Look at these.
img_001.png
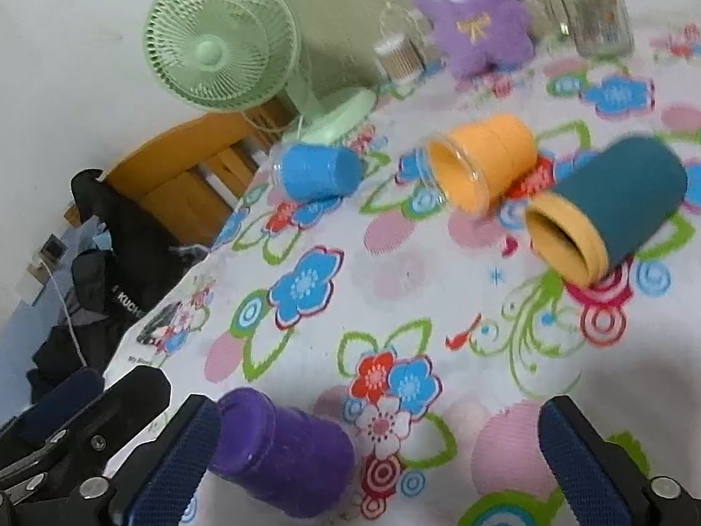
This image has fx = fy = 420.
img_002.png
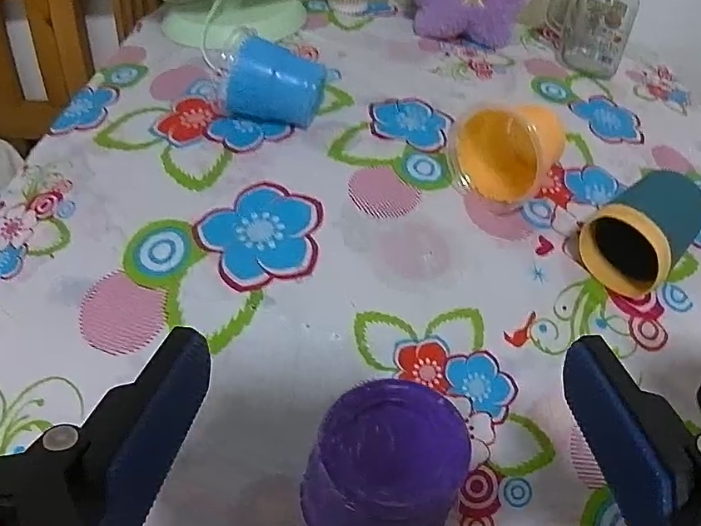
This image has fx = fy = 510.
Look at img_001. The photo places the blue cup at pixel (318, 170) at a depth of 42.4 cm.
